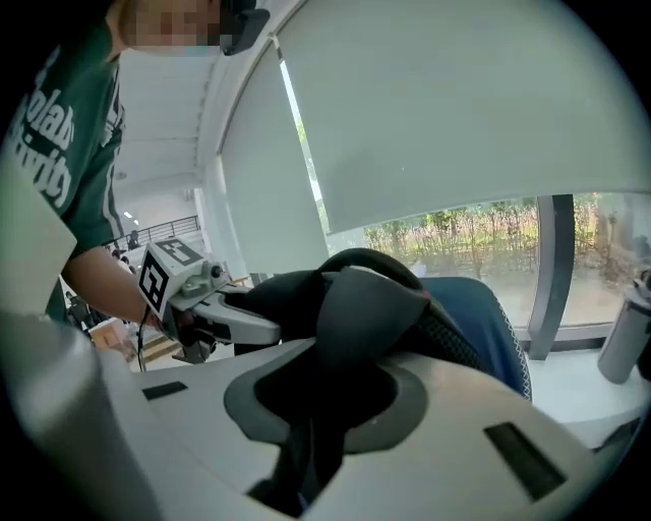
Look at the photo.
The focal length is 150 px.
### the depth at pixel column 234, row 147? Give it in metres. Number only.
1.411

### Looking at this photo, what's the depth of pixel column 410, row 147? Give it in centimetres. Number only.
38.0

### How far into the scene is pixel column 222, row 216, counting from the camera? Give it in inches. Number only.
80.2

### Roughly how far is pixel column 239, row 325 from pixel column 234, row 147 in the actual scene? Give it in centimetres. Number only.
215.1

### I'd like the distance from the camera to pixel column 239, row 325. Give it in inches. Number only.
5.3

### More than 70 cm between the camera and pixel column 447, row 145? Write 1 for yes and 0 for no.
0

